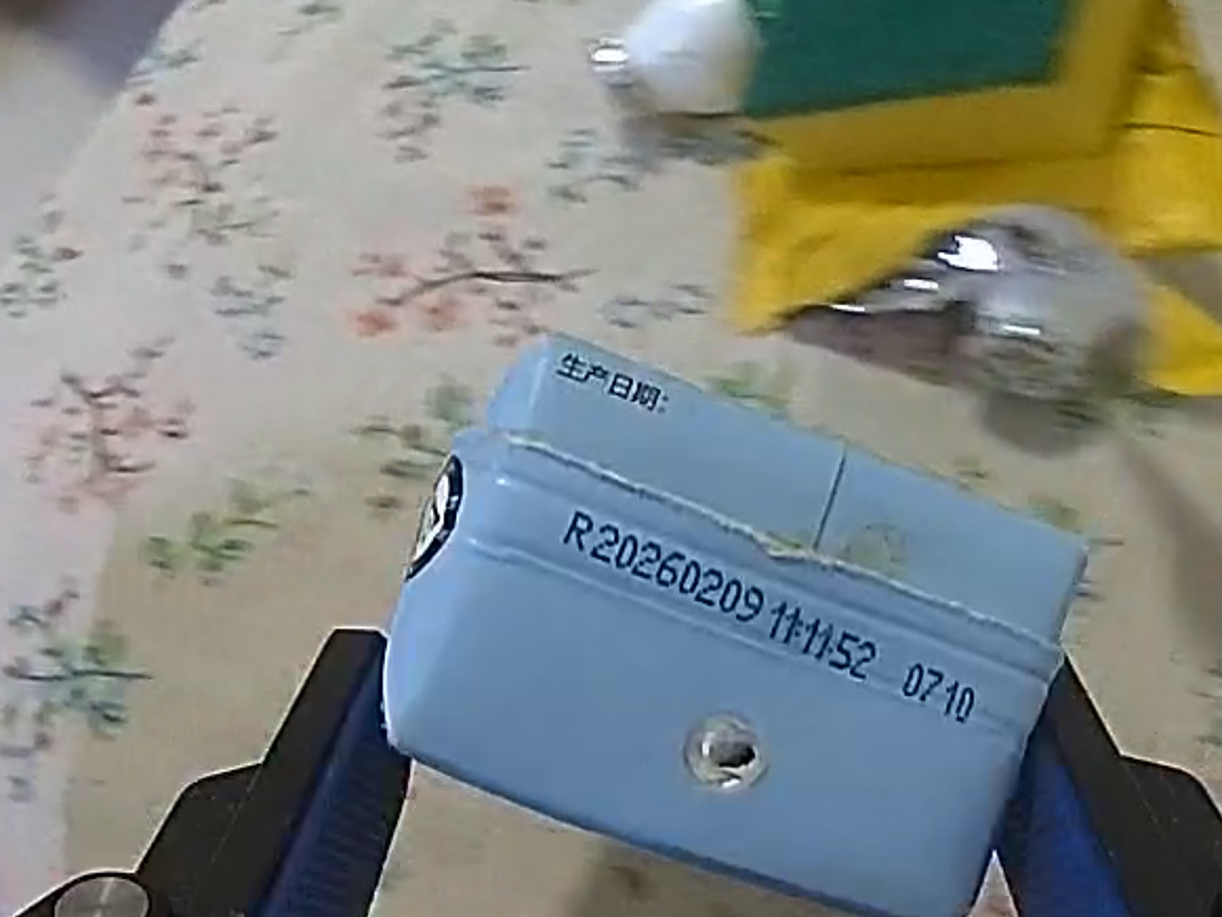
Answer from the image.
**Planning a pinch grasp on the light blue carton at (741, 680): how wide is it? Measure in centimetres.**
About 4 centimetres across.

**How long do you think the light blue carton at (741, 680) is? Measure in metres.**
Roughly 0.05 metres.

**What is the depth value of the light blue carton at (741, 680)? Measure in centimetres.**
That's 10 centimetres.

